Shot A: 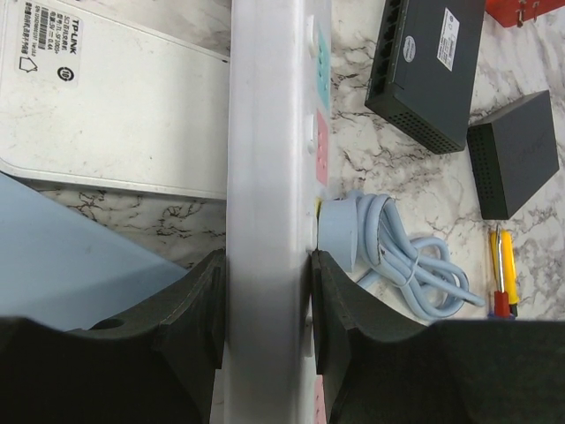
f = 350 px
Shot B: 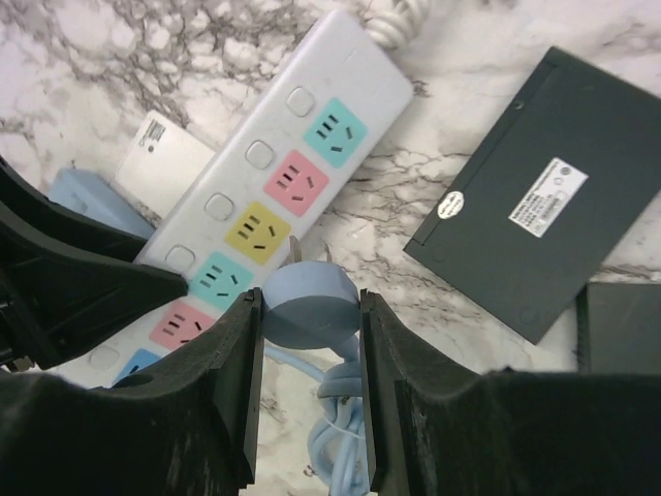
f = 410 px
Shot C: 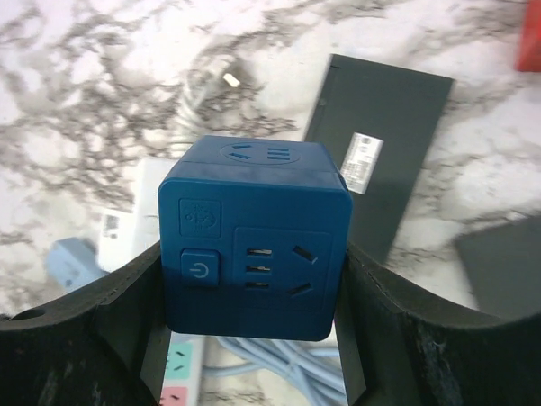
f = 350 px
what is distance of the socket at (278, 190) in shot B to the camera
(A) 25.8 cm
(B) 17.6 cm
(A) 25.8 cm

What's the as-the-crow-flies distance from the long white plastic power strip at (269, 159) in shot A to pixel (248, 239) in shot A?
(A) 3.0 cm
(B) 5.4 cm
(A) 3.0 cm

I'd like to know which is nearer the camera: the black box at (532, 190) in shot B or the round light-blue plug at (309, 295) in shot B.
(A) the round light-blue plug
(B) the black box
(A) the round light-blue plug

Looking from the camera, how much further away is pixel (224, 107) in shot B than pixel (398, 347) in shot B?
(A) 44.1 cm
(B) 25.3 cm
(B) 25.3 cm

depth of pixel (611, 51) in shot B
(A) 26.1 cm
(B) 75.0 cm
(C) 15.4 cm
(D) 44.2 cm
(A) 26.1 cm

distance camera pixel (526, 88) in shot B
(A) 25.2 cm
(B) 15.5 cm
(A) 25.2 cm

